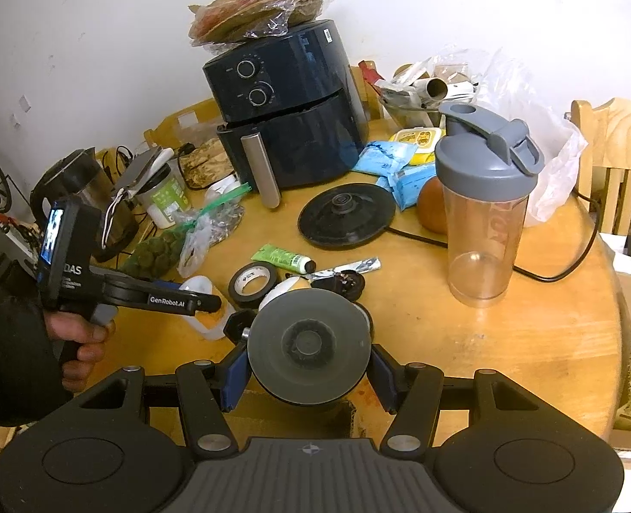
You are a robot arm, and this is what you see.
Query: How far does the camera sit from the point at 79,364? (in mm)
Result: I'd say 232 millimetres.
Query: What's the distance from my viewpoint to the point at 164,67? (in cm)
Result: About 85.8 centimetres from the camera.
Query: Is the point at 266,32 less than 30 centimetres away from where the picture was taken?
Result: No
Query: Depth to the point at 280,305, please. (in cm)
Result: 13.8 centimetres from the camera.
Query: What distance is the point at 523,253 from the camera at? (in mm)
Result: The camera is 351 millimetres from the point at 523,253.
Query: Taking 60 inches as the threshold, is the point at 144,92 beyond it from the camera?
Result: No
